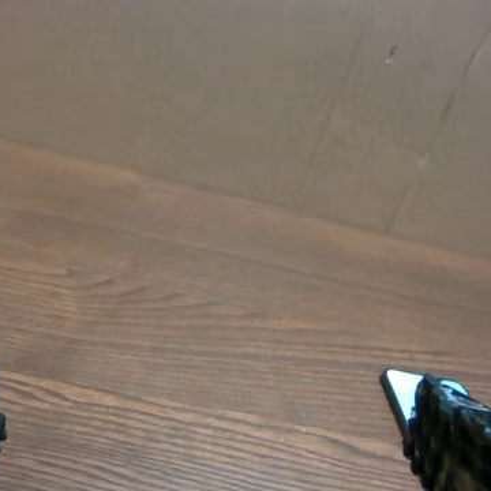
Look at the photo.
The lateral shift required before the jaws line up with the phone at 400,381 is 159 mm right.
The gripper's remaining advance to be level with the phone at 400,381 is 208 mm.
